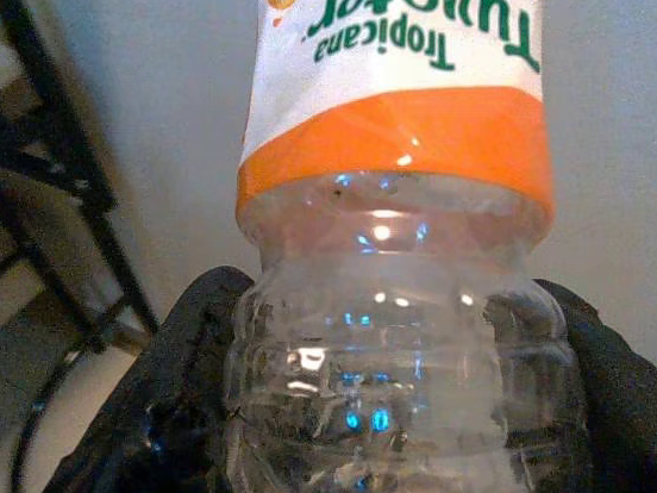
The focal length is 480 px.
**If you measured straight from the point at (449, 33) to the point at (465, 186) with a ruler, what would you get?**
22 mm

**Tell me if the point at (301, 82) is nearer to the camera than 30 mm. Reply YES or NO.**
NO

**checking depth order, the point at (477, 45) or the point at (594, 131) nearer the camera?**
the point at (477, 45)

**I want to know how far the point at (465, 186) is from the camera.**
66 mm

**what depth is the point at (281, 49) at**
79 mm

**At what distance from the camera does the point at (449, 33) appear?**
68 mm

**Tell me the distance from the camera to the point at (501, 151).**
67 mm

